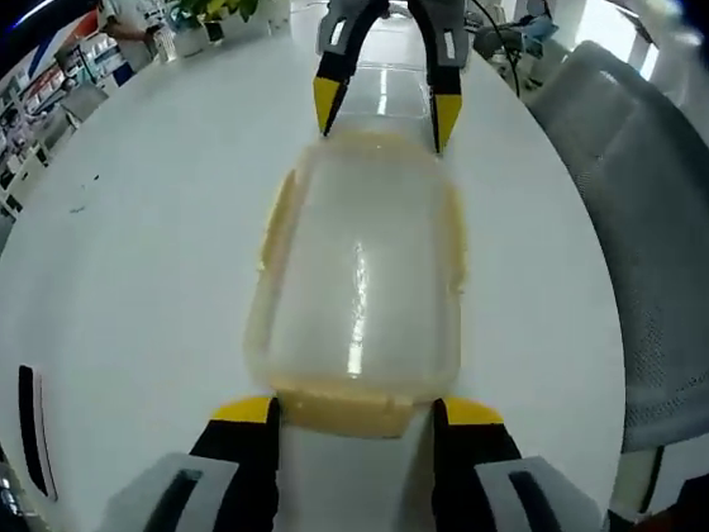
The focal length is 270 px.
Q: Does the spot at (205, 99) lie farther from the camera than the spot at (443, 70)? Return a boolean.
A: true
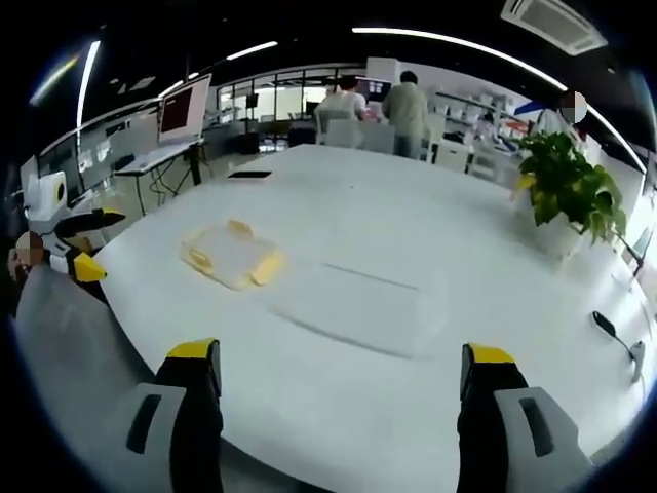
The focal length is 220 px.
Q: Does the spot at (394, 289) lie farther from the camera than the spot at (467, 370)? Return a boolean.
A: true
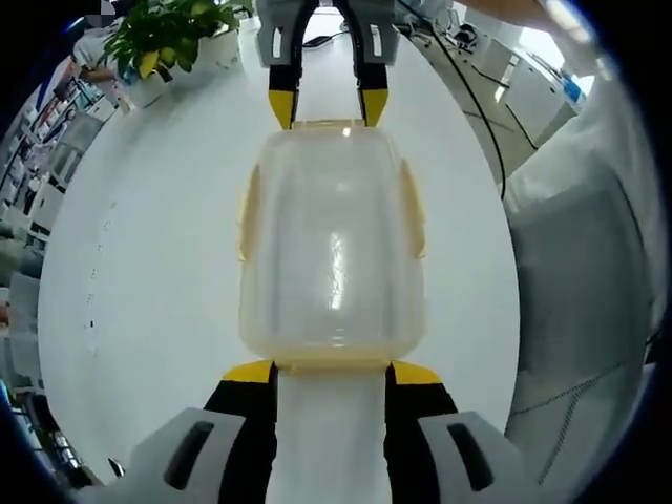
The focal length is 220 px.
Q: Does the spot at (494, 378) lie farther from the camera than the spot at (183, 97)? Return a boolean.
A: false
